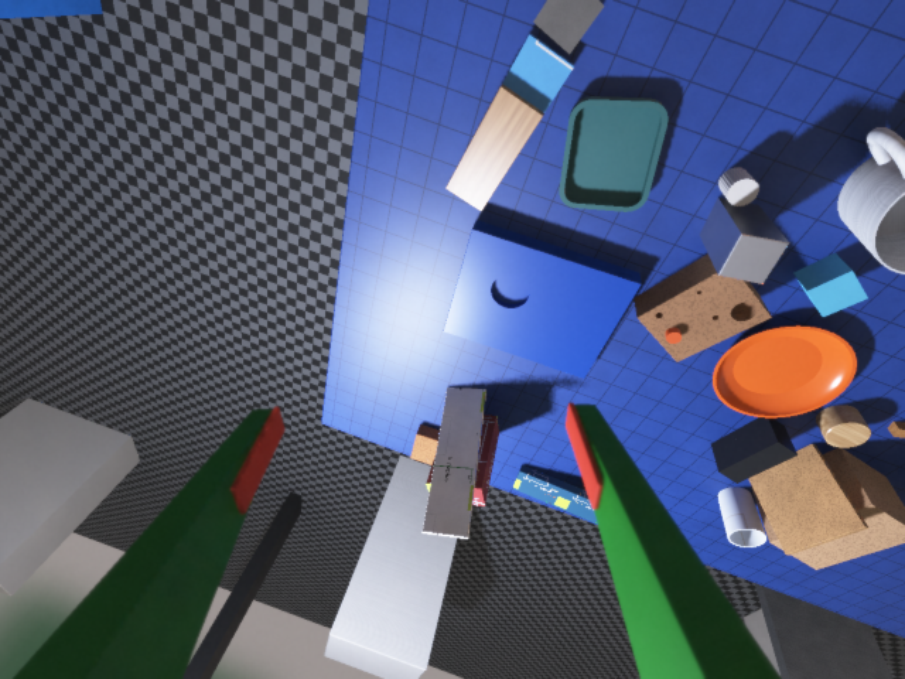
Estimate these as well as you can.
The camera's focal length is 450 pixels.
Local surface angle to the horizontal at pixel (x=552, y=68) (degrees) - 0°
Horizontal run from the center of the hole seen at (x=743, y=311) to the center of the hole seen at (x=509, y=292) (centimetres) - 22.7 cm
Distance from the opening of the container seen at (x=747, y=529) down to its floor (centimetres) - 6.0 cm
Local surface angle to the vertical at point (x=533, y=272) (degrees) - 90°
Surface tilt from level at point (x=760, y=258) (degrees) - 0°
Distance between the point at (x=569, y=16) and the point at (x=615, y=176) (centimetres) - 14.0 cm
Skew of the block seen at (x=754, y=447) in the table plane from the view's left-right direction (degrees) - 60°
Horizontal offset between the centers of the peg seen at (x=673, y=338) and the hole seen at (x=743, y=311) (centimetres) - 6.5 cm
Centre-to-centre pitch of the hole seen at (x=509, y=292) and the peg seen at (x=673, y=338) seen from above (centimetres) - 17.3 cm
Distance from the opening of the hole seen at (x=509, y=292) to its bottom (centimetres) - 0.9 cm
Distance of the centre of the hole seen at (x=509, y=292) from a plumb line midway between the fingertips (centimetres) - 14.9 cm
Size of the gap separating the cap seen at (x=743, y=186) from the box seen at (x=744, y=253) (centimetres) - 0.5 cm
